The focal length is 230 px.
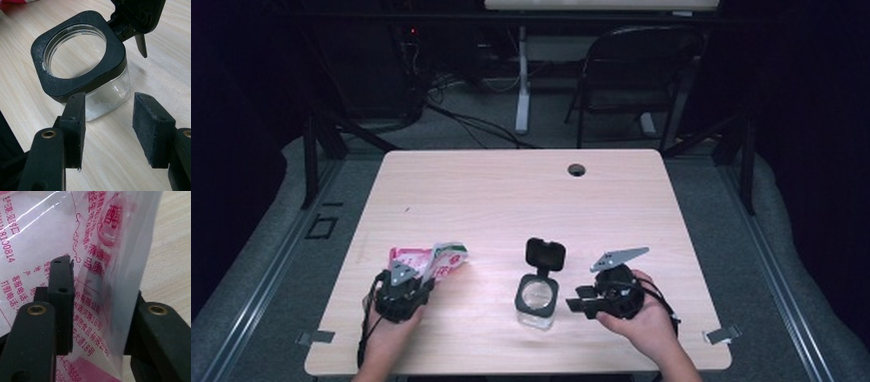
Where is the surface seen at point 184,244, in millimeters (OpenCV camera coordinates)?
(57, -28, 155)

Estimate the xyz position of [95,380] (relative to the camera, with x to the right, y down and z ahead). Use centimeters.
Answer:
(0.0, 4.3, 10.7)

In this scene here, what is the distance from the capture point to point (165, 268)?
0.146 metres

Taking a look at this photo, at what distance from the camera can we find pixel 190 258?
15.1 centimetres

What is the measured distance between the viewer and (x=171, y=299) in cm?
13.7

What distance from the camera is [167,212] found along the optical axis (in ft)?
0.545

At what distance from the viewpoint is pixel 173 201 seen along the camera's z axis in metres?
0.171

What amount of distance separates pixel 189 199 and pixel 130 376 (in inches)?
5.27

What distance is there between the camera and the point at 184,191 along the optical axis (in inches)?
6.95

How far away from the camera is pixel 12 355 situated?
0.176ft

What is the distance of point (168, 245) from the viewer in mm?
154

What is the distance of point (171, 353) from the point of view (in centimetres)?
5.8

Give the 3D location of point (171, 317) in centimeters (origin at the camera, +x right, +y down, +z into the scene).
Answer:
(2.3, 0.9, 7.3)
